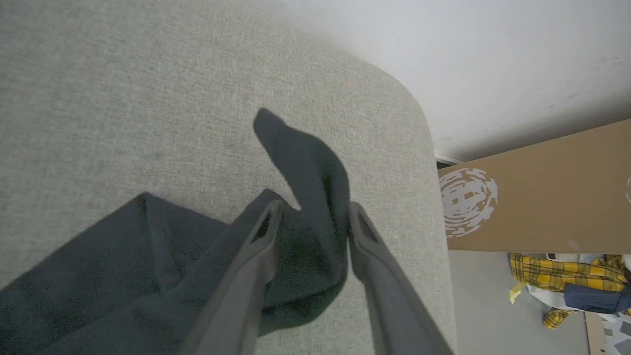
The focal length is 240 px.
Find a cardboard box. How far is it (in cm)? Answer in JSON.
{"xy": [538, 197], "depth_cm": 50.3}
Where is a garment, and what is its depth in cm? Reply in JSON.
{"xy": [112, 296], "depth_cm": 11.1}
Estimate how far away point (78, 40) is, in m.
0.131
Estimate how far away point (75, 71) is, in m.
0.126
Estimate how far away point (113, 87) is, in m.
0.133
